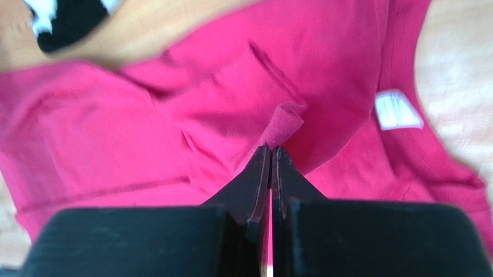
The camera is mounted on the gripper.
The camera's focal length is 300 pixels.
Not the length, the width: how wide is the white label seen at [398, 116]? Reply in plain English.

roughly 2.7 centimeters

The pink cloth or the white label seen at [398, 116], which one's closer? Reply in plain English.

The closer one is the white label.

